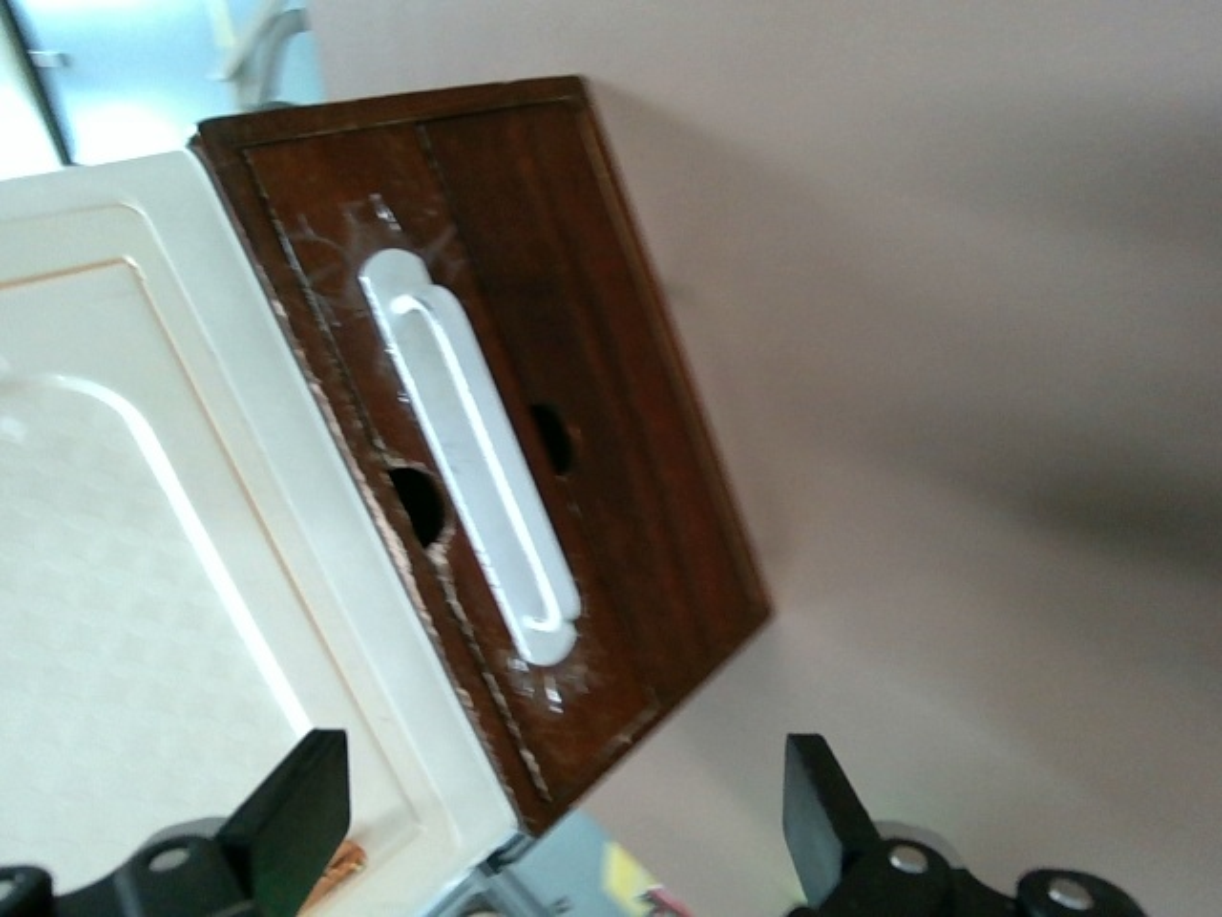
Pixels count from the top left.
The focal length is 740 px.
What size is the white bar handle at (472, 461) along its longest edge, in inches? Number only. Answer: 8.2
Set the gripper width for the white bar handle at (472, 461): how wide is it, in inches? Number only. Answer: 1.4
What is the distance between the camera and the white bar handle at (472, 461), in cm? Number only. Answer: 34.2
